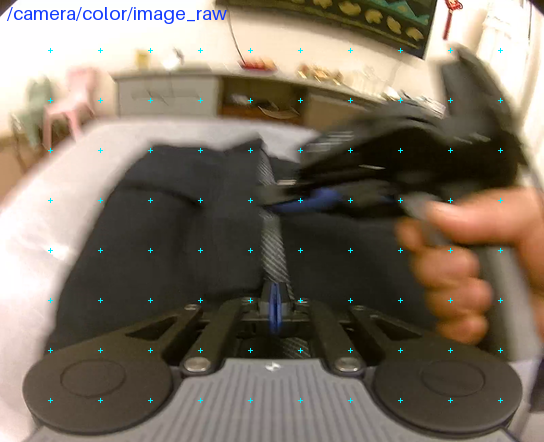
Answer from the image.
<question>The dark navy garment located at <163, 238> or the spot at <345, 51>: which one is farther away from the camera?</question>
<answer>The spot at <345, 51>.</answer>
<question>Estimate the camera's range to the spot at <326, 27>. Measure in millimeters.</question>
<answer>1271 mm.</answer>
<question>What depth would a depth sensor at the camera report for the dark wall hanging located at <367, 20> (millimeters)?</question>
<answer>1146 mm.</answer>
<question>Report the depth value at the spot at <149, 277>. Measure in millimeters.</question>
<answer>152 mm.</answer>
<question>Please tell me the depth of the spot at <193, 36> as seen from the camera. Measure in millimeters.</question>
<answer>1270 mm.</answer>
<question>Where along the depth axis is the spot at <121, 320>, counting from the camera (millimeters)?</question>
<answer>125 mm.</answer>
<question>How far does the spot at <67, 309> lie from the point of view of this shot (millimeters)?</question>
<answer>116 mm.</answer>
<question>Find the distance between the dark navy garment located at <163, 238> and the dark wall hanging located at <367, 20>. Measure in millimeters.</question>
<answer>1783 mm.</answer>
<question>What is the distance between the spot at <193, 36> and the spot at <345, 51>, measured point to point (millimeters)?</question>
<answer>1029 mm.</answer>
